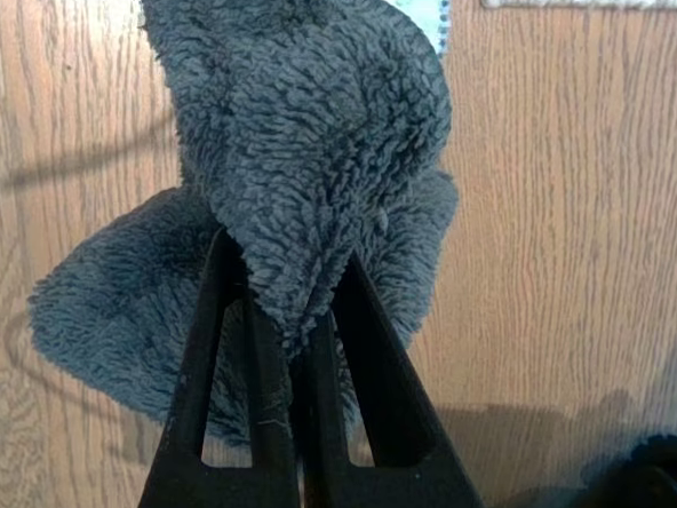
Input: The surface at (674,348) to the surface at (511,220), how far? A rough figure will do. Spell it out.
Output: six inches
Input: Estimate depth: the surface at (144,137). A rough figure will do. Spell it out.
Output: eighteen inches
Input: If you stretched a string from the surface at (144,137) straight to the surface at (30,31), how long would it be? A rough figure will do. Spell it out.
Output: four inches
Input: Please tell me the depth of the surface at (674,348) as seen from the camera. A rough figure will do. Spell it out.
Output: twenty-two inches
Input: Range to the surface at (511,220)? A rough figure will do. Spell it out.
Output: twenty inches
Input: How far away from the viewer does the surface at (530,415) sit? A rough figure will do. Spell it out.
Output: twenty-three inches
